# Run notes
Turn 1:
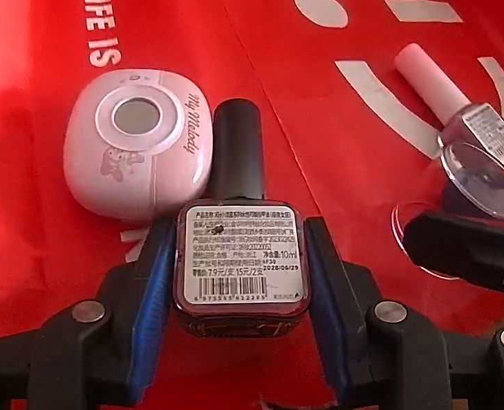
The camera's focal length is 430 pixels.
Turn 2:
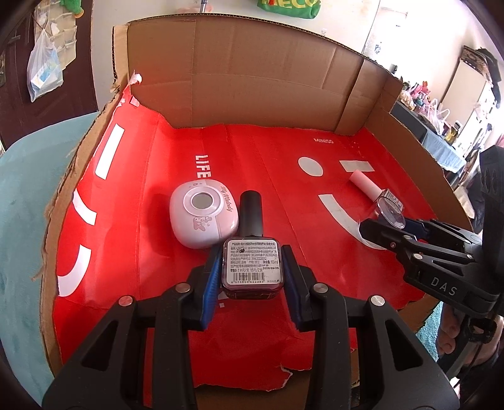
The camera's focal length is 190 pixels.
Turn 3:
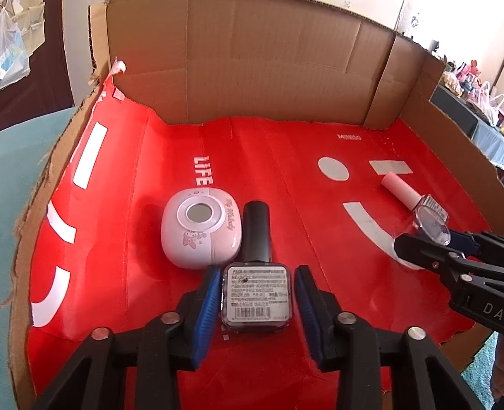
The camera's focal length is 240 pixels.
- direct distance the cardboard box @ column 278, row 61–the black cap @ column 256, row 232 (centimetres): 16.6
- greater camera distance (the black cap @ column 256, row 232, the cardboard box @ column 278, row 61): cardboard box
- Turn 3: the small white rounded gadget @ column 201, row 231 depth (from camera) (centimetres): 12.1
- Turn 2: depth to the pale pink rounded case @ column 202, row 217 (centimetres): 11.7
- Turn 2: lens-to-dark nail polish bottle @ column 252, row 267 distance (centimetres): 10.0
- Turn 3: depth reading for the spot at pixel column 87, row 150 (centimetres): 12.5
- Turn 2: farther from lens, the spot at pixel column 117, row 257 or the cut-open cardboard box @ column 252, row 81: cut-open cardboard box @ column 252, row 81
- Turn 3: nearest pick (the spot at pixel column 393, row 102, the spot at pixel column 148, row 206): spot at pixel column 148, row 206
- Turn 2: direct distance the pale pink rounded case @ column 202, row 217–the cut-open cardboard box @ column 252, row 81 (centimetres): 16.6
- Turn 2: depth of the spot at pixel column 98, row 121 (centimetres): 9.6
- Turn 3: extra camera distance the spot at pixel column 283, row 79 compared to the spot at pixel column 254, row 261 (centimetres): 9.3
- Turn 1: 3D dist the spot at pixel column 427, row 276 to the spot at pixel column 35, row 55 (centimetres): 17.3
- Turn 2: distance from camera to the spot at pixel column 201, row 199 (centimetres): 12.5
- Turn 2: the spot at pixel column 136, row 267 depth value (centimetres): 9.6
